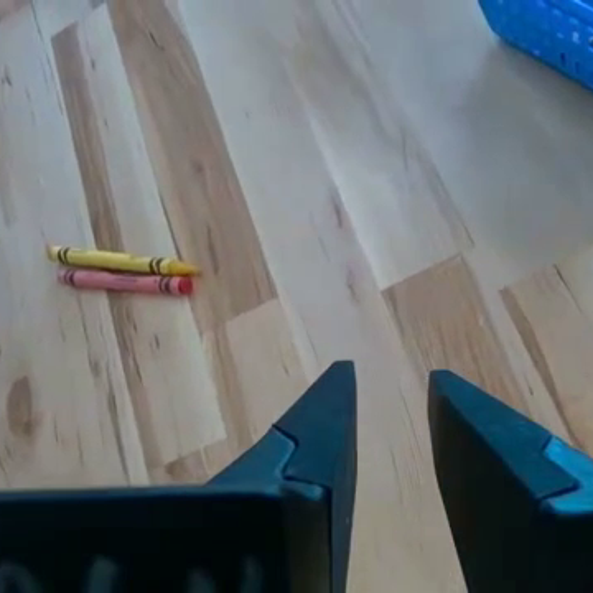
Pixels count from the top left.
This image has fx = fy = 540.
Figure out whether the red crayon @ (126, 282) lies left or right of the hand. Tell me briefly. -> Hmm, left.
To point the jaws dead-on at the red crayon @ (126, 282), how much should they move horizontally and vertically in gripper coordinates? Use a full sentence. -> It's 4.9 inches left and 1.2 inches down in the gripper's frame.
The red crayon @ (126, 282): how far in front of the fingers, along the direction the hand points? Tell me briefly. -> Close to 6.2 inches.
